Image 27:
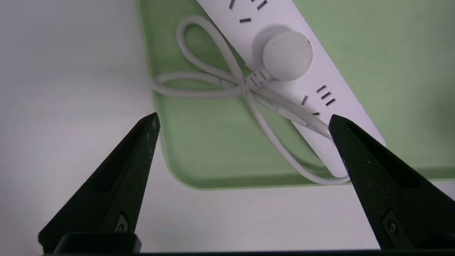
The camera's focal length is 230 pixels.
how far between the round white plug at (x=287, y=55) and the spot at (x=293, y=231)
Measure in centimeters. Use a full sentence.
The actual distance between the round white plug at (x=287, y=55) and the spot at (x=293, y=231) is close to 19.6 centimeters.
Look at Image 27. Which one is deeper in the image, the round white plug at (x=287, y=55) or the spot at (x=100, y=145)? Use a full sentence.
Ranking the spot at (x=100, y=145) and the round white plug at (x=287, y=55) by depth, the farther comes out as the spot at (x=100, y=145).
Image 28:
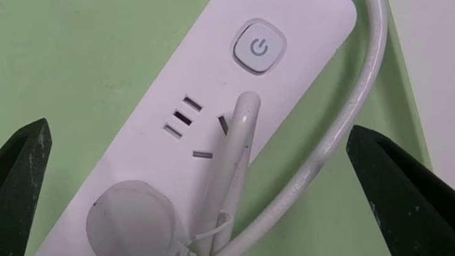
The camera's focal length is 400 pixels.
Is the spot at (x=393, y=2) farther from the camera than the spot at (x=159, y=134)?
Yes
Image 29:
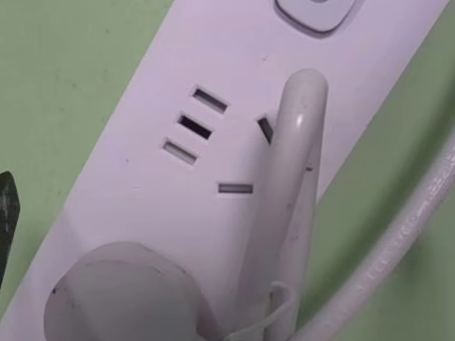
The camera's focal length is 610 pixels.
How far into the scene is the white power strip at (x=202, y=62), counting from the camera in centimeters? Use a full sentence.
The depth of the white power strip at (x=202, y=62) is 12.7 centimeters.
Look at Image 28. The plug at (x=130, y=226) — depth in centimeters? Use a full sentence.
The camera's distance to the plug at (x=130, y=226) comes out to 13.7 centimeters.
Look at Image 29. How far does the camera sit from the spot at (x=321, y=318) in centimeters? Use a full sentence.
The distance from the camera to the spot at (x=321, y=318) is 13.1 centimeters.
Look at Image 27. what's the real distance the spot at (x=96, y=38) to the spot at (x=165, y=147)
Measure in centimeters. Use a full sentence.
Taking depth into account, the spot at (x=96, y=38) and the spot at (x=165, y=147) are 11.1 centimeters apart.
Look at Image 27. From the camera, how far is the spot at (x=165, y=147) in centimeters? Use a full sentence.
The spot at (x=165, y=147) sits 21.9 centimeters from the camera.
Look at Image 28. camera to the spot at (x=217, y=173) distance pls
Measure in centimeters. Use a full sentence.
In camera coordinates, the spot at (x=217, y=173) has a depth of 14.1 centimeters.
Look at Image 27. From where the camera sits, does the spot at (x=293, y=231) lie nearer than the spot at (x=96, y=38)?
No
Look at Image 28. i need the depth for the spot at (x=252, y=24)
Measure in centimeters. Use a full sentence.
Along the camera's viewing axis, the spot at (x=252, y=24) is 14.7 centimeters out.
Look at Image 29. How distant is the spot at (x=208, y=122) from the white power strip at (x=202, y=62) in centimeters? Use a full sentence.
distance from the white power strip at (x=202, y=62) to the spot at (x=208, y=122) is roughly 1.2 centimeters
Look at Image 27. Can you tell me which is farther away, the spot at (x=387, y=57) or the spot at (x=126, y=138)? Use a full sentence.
Depth comparison of the spot at (x=387, y=57) and the spot at (x=126, y=138): the farther is the spot at (x=387, y=57).
